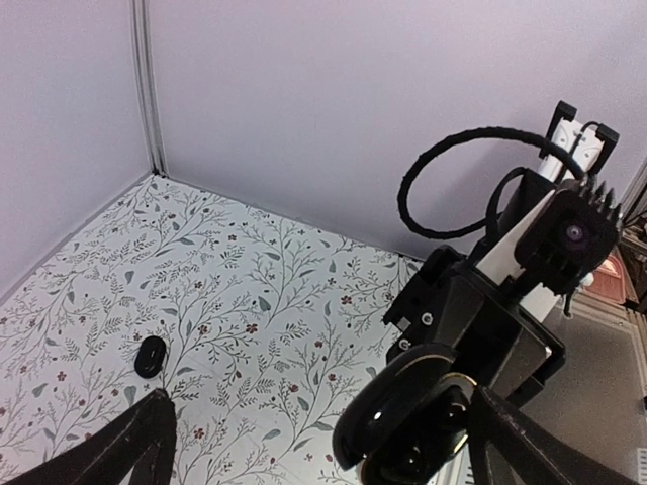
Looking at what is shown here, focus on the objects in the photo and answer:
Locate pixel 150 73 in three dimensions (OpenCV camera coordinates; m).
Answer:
(-0.389, -0.376, 0.661)

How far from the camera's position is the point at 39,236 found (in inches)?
21.11

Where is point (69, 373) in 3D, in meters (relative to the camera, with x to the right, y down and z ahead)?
(-0.376, 0.203, 0.394)

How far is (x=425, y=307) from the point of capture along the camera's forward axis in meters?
0.18

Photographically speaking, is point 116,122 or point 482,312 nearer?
point 482,312

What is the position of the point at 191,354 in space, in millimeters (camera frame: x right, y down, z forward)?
(-188, 169, 459)

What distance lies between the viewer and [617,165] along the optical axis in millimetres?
427

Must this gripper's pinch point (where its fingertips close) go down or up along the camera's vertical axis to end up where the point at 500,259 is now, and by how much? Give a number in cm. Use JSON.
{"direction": "up", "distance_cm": 4.0}

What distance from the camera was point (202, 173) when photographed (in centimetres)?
79.4

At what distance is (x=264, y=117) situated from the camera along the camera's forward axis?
0.65 metres

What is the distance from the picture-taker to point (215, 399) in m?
0.41

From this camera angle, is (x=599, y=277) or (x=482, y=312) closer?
(x=482, y=312)

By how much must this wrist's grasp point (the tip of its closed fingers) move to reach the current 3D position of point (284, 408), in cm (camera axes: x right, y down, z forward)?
(-4.8, 17.4, 32.3)

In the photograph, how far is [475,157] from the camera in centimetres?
53.2

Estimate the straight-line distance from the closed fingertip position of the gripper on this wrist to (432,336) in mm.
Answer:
67

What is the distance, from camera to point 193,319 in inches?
19.80

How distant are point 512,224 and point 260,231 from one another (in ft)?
1.70

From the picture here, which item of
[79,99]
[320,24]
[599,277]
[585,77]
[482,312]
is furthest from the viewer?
[599,277]

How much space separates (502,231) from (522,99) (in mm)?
361

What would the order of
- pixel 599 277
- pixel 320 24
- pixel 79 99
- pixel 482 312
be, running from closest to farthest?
pixel 482 312 < pixel 320 24 < pixel 79 99 < pixel 599 277

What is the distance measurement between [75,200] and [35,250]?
138 mm

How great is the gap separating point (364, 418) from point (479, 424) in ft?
0.11

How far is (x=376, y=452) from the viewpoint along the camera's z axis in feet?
0.31

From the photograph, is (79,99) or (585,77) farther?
(79,99)

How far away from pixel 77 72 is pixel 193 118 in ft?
0.93

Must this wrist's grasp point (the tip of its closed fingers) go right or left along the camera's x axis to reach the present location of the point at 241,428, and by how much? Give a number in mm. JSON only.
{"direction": "left", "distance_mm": 102}

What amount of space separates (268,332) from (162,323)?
0.554ft
